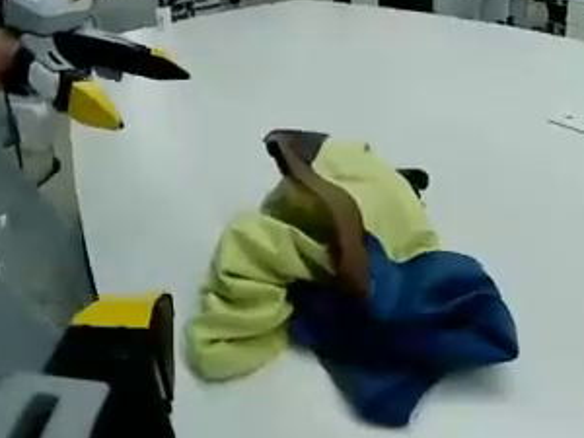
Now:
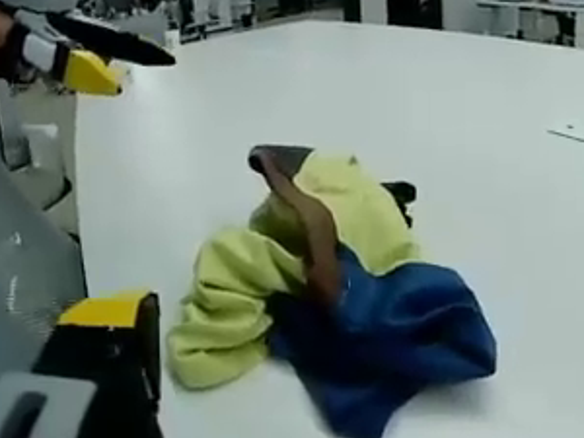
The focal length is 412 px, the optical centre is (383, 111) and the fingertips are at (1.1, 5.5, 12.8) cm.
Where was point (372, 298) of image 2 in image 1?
[399, 286]
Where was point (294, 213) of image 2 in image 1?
[316, 200]
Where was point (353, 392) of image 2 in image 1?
[381, 378]
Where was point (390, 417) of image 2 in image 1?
[416, 402]
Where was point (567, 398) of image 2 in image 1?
[580, 380]
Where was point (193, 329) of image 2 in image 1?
[214, 319]
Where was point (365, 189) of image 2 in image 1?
[383, 177]
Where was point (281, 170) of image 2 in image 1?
[301, 156]
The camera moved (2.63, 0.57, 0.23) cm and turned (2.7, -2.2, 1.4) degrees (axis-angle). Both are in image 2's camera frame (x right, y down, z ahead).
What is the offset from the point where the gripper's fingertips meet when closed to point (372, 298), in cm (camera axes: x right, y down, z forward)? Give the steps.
In image 1: (399, 286)
Lens distortion: large, but it has little effect on this depth
Corrected for the turn = (399, 286) rotated by (-2.7, 2.2, -1.4) degrees = (420, 309)
Disparity in x = 420 - 372 = 48 px
Pixels from centre = 420 - 383 = 37 px
Depth = (focal length * move right - pixels from centre * move ahead) / disparity = (412 * 2.63 - 37 * 0.23) / 48 = (1083.56 - 8.51) / 48 = 1075.05 / 48 = 22.4 cm
Right of the camera ~ -0.7 cm
Down from the camera ~ 10.9 cm
Offset = (right, down, depth) - fingertips = (-0.7, 10.9, 22.4) - (1.1, 5.5, 12.8) = (-1.8, 5.4, 9.6) cm
Between the fingers? no
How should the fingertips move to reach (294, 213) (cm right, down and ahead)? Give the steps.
In image 1: (316, 200)
Lens distortion: small
Corrected for the turn = (316, 200) rotated by (-2.7, 2.2, -1.4) degrees = (334, 221)
Disparity in x = 334 - 294 = 40 px
Pixels from centre = 334 - 383 = -49 px
Depth = (focal length * move right - pixels from centre * move ahead) / disparity = (412 * 2.63 - (-49) * 0.23) / 40 = (1083.56 - (-11.27)) / 40 = 1094.83 / 40 = 27.4 cm
Right of the camera ~ -6.1 cm
Down from the camera ~ 7.1 cm
Offset = (right, down, depth) - fingertips = (-6.1, 7.1, 27.4) - (1.1, 5.5, 12.8) = (-7.2, 1.6, 14.6) cm
Between the fingers? no
